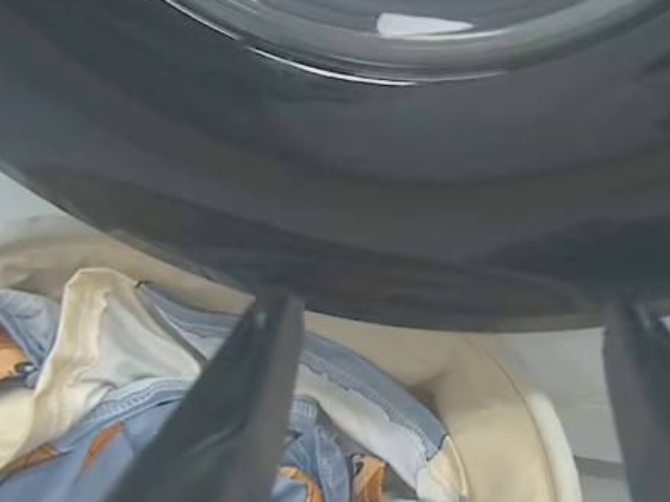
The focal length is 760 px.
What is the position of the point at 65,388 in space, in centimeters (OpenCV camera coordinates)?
(-10.9, 5.7, 34.1)

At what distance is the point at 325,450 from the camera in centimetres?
37.8

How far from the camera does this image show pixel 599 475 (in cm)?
52.8

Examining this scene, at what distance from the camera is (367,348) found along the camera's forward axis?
1.304 ft

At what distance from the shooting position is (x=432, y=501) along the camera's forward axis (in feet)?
1.178

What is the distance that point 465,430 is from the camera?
37.0 centimetres

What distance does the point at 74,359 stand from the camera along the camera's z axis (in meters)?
0.342

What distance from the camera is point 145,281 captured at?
1.255 feet

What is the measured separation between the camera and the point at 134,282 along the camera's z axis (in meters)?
0.379

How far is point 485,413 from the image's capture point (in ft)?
1.179
